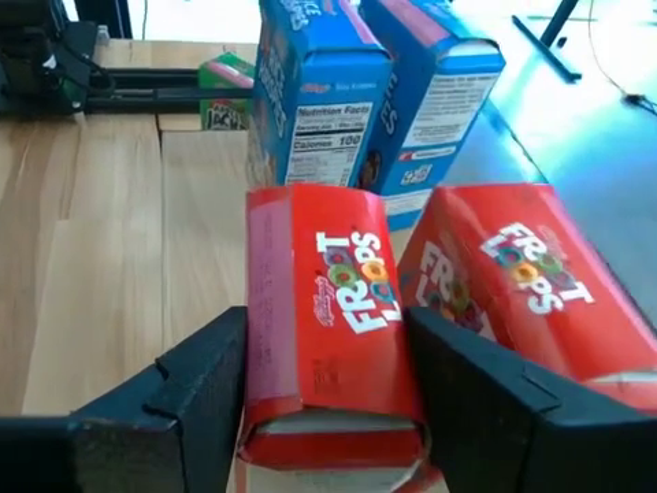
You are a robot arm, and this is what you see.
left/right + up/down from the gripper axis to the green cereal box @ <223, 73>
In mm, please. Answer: left 74 mm; up 63 mm
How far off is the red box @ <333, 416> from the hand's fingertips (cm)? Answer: 2.6 cm
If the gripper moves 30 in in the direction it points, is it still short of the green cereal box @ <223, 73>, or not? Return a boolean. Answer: false
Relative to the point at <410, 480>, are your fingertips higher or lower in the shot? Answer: higher
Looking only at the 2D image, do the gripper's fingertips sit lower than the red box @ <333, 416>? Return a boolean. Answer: false
